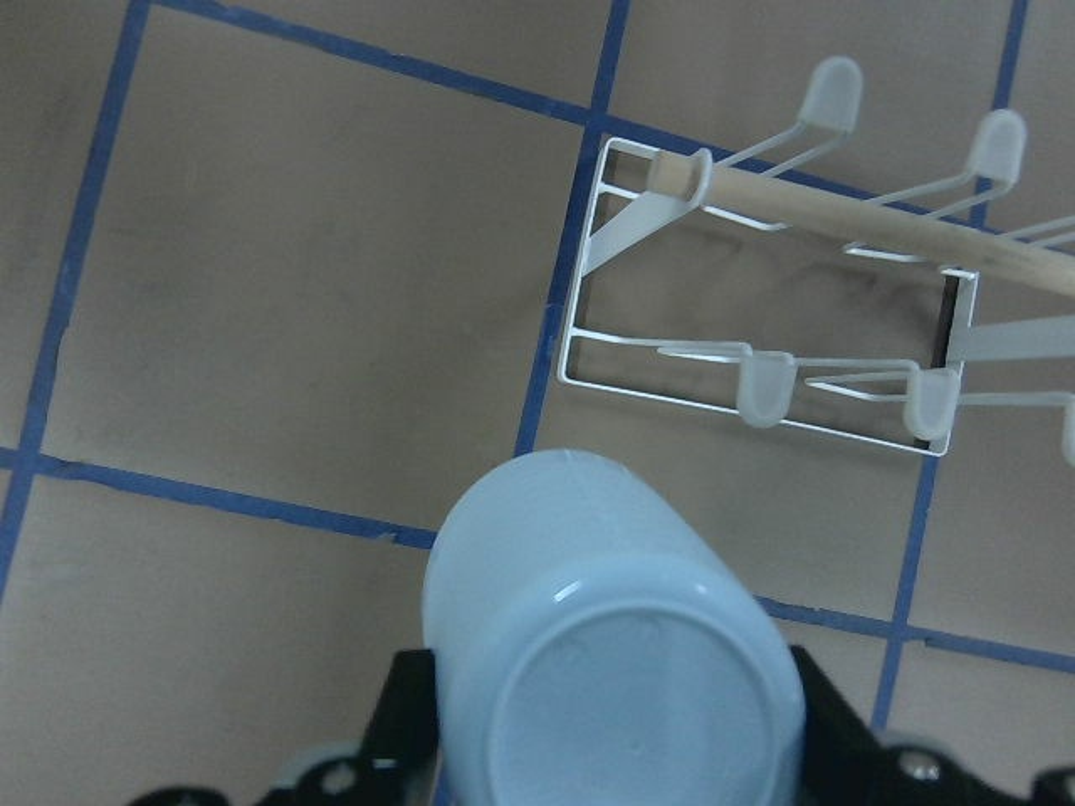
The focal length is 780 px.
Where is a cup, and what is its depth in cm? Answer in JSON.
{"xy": [603, 670], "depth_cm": 13.2}
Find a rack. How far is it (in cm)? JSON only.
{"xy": [807, 205], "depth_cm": 26.0}
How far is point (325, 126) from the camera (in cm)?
39.9
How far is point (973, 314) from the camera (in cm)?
45.4
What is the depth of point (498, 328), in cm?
41.6
